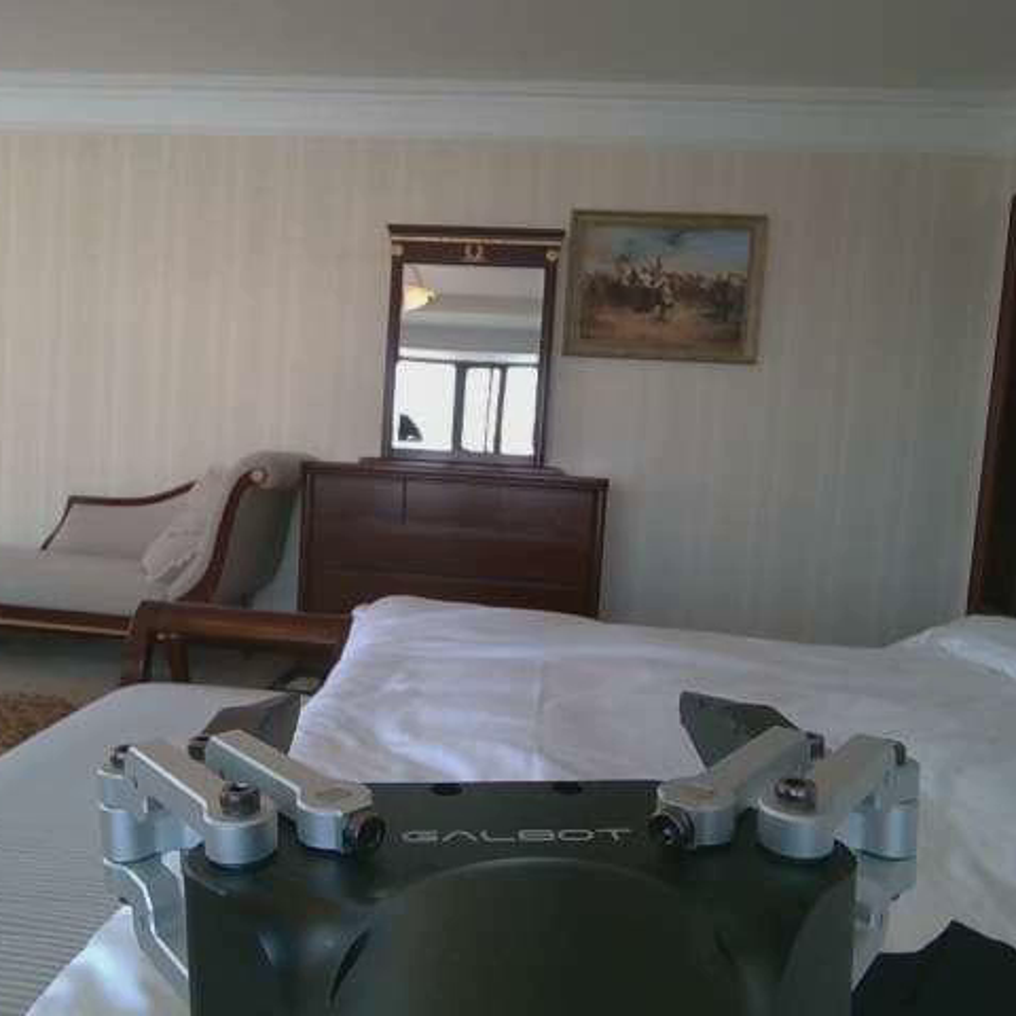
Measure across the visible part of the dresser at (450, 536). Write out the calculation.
True span ≈ 113.3 cm
Edges: (302, 534), (602, 539)
Span in pixels = √((602 − 302)² + (539 − 534)²) = 300 px
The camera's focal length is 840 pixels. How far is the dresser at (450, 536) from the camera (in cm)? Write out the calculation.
Depth = focal length × true span / span in pixels = 840 × 113.3 / 300 = 317.2 cm
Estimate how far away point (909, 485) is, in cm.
343.3
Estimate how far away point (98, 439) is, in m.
3.74
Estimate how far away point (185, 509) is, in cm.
334.0
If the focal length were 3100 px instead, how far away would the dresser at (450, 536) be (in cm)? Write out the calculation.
Depth = focal length × true span / span in pixels = 3100 × 113.3 / 300 = 1170.8 cm
